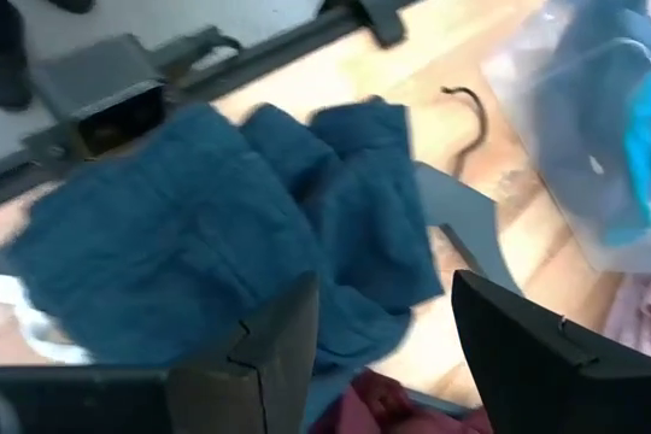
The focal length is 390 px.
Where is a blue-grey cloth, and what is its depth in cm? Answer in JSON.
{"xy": [180, 230], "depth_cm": 14.8}
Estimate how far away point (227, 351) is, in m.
0.063
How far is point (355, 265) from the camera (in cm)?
17.7
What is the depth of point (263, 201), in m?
0.151
